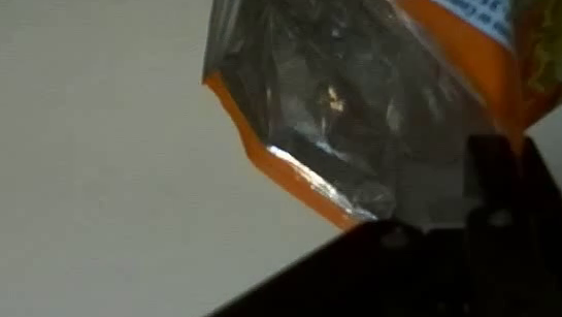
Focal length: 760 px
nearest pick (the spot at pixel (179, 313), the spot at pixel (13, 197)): spot at pixel (179, 313)
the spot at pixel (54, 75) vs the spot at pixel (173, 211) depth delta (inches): 3.9
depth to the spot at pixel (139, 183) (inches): 20.9
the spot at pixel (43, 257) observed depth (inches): 21.7
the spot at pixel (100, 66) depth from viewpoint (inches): 23.0
